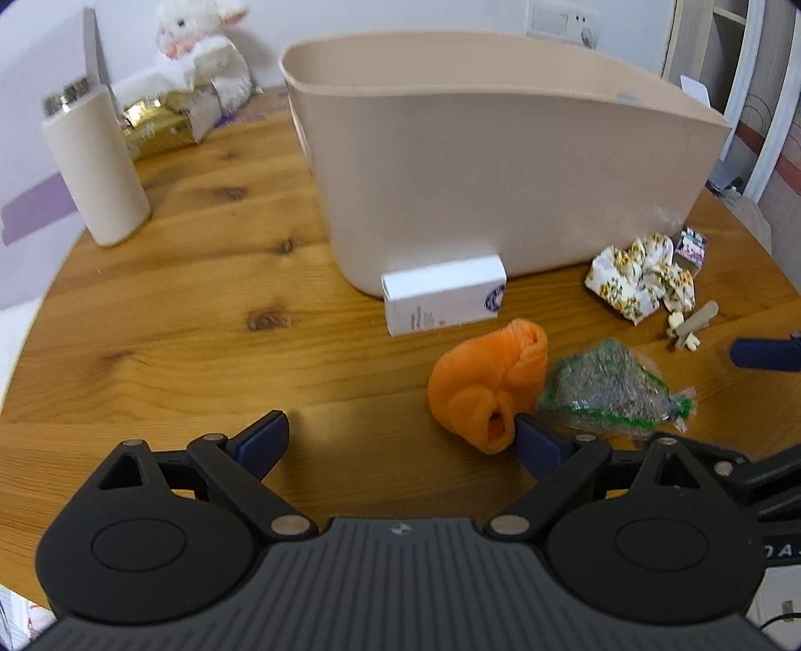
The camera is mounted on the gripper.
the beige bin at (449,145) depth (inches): 5
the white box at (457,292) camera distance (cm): 17
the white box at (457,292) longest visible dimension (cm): 6
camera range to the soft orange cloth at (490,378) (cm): 14
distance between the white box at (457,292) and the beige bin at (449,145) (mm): 71
